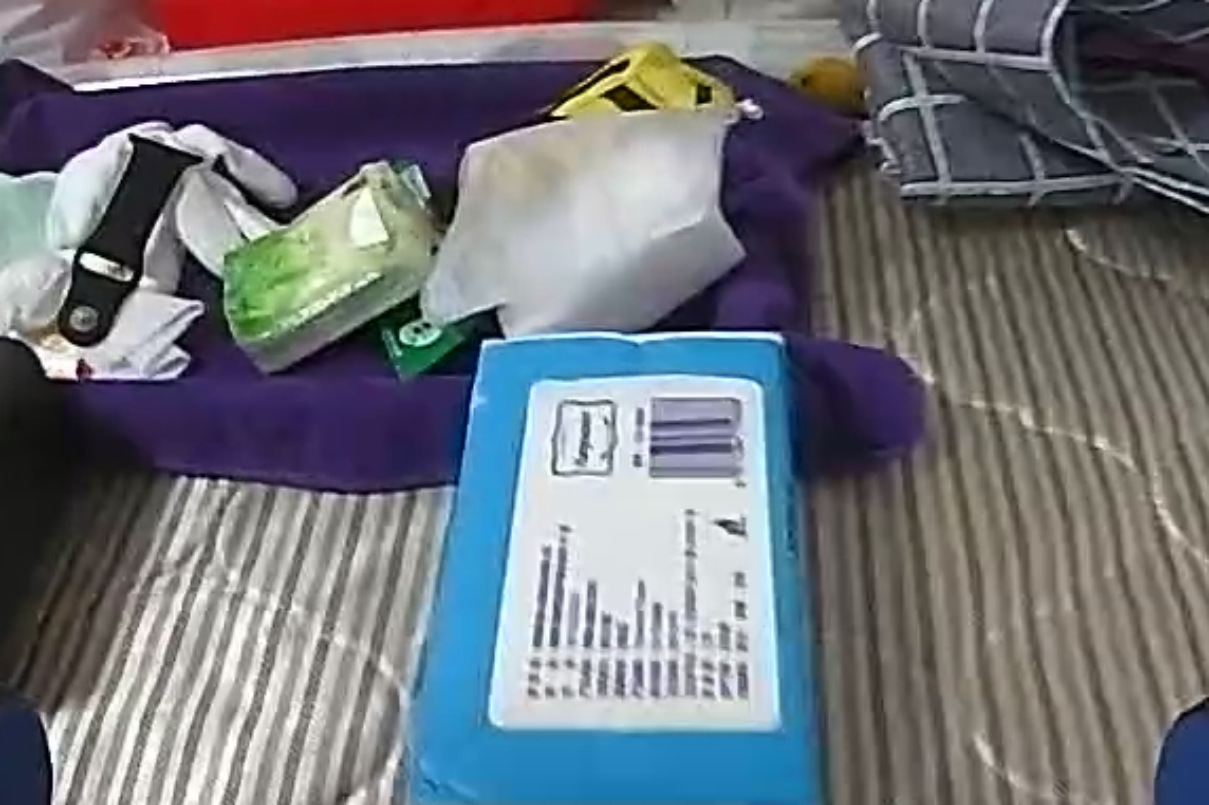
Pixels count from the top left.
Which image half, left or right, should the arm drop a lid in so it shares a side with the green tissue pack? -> Left
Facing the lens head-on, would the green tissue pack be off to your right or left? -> Right
